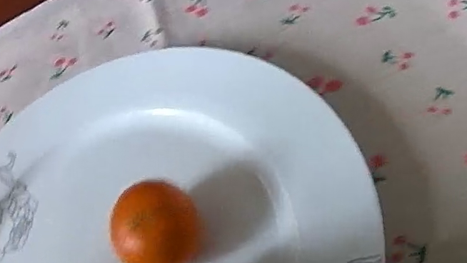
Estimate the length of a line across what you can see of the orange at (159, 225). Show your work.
Actual size ≈ 3.3 cm
Endpoints: (112, 248), (196, 208)
Apparent size = sqrt((196 - 112)^2 + (248 - 208)^2) = 93 px
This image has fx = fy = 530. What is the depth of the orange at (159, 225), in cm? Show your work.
Distance from the camera = focal length * actual size / apparent size = 530 * 3.3 / 93 = 18.8 cm
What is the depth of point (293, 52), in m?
0.24
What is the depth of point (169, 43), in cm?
26.0
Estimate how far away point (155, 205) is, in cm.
17.8
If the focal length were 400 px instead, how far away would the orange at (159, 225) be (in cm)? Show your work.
Distance from the camera = focal length * actual size / apparent size = 400 * 3.3 / 93 = 14.2 cm
